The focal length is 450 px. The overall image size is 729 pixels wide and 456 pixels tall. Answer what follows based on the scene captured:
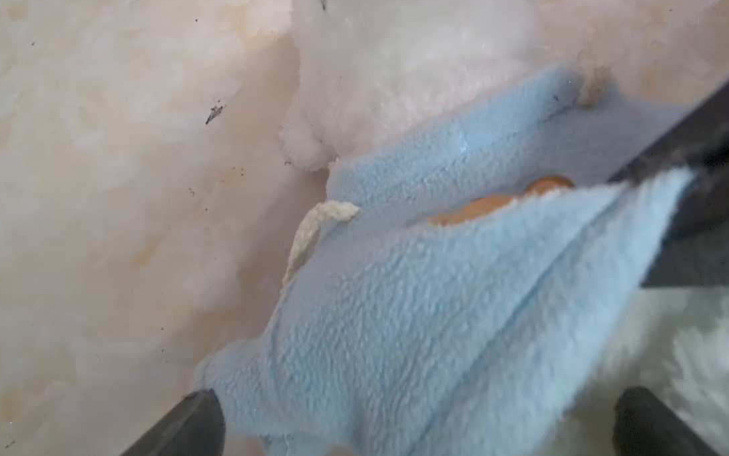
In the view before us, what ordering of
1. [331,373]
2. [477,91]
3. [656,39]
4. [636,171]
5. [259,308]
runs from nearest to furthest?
[636,171], [331,373], [477,91], [259,308], [656,39]

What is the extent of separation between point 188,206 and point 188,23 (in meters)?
0.132

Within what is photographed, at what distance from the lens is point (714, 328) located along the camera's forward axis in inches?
3.39

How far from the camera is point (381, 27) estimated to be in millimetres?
151

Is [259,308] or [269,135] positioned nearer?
[259,308]

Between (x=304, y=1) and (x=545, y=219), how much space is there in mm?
135

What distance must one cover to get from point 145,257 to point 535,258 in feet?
0.742

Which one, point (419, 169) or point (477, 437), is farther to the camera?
point (419, 169)

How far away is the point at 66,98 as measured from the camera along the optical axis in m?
0.297

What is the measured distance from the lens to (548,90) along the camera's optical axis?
0.117 metres

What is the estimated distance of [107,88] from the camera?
296 mm

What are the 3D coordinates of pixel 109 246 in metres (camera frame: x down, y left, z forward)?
(0.006, 0.132, 0.256)

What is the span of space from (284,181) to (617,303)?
0.207 m

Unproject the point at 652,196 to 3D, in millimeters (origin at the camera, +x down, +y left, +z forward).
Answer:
(-5, -45, 66)

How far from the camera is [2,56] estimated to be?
0.317 meters

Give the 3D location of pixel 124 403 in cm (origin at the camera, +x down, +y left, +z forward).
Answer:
(7.1, 10.6, 22.7)

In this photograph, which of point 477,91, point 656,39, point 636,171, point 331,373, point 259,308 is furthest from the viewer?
point 656,39

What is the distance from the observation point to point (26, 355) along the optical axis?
0.795 feet

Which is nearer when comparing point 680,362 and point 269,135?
point 680,362

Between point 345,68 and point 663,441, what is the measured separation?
0.133 m

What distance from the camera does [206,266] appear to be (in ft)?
0.800

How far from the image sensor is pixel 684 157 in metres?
0.064
